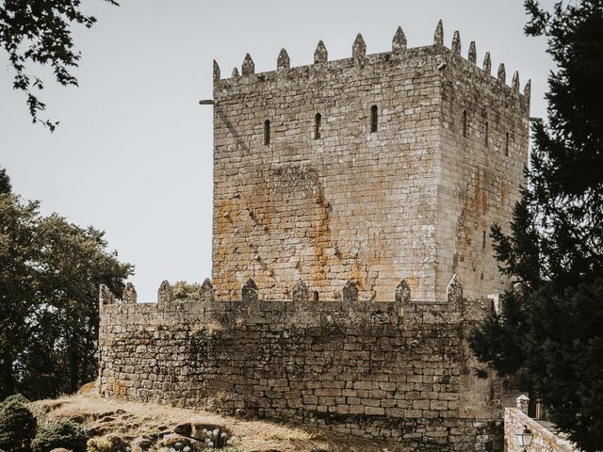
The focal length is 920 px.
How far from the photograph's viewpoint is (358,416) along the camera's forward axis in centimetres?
2144

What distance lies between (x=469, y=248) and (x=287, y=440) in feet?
27.8

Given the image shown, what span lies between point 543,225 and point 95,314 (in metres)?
27.5

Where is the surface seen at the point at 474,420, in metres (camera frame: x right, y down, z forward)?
(3.97, 4.47, 21.16)

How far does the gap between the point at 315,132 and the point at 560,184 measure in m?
12.4

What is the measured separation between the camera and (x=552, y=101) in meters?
15.5

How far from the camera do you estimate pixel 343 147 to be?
2648 cm

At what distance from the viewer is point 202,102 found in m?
29.1

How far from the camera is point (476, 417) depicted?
21172mm

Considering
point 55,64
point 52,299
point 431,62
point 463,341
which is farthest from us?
point 52,299

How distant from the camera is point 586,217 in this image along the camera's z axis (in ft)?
51.0

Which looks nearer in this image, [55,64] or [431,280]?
[55,64]

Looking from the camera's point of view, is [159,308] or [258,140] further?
[258,140]

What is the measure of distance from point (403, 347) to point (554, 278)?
6.42 metres

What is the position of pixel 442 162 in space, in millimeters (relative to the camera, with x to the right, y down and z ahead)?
(3860, -1743, 25250)

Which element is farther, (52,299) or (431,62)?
(52,299)

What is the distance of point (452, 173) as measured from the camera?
25.7 m

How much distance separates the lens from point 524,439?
18.9 metres

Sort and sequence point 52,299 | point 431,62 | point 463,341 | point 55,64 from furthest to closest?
point 52,299 → point 431,62 → point 463,341 → point 55,64

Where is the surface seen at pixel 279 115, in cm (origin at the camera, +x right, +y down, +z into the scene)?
(-66, -332, 2759)

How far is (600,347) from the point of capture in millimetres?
13695

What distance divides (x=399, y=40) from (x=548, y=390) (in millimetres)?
13760

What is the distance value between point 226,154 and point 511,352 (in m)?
14.1
